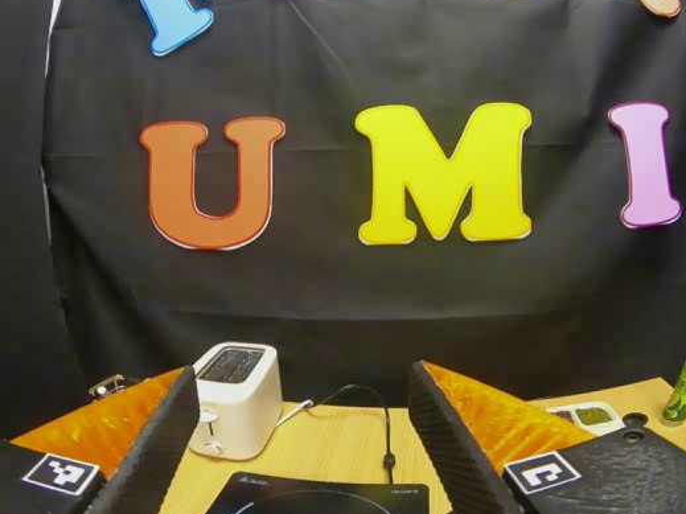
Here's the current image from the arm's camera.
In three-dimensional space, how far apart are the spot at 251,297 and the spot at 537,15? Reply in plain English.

Approximately 87 centimeters.

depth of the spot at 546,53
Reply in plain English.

It's 69 centimeters away.

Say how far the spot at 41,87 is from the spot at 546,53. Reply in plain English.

~109 centimeters

